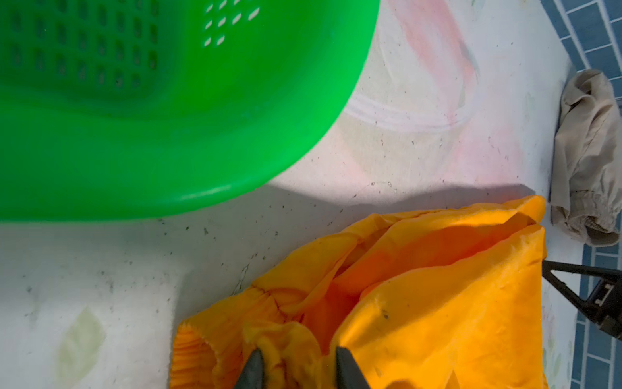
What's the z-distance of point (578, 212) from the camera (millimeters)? Roughly 476 millimeters.
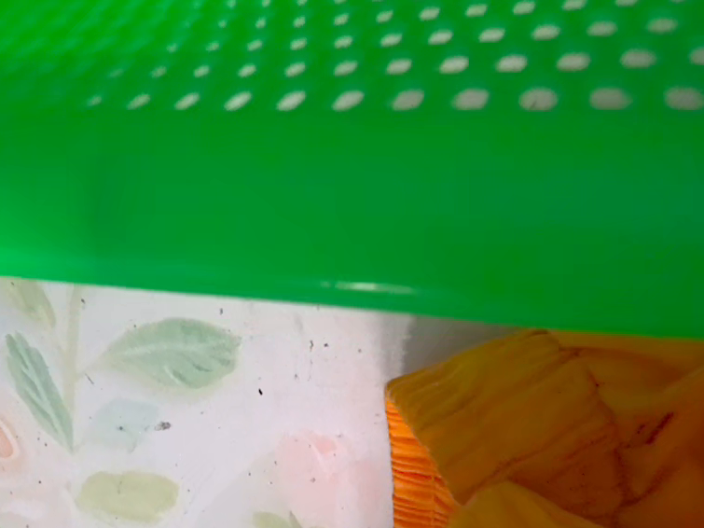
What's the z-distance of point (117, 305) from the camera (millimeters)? Roughly 204 millimeters.
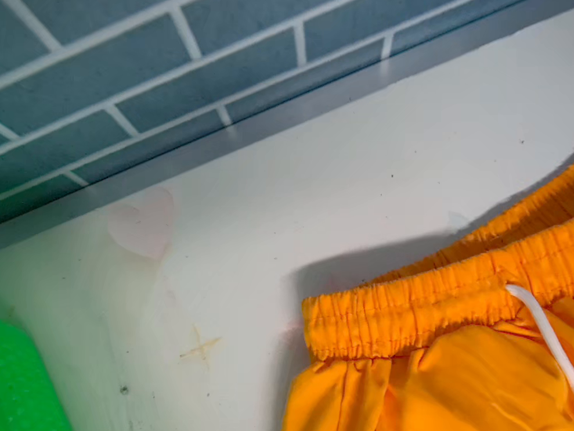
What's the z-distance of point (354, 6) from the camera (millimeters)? Roughly 252 millimeters.
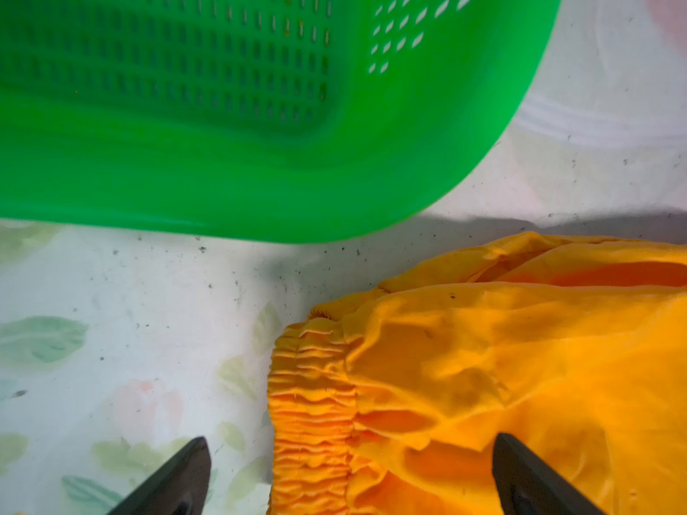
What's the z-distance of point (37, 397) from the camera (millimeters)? Roughly 156 millimeters.
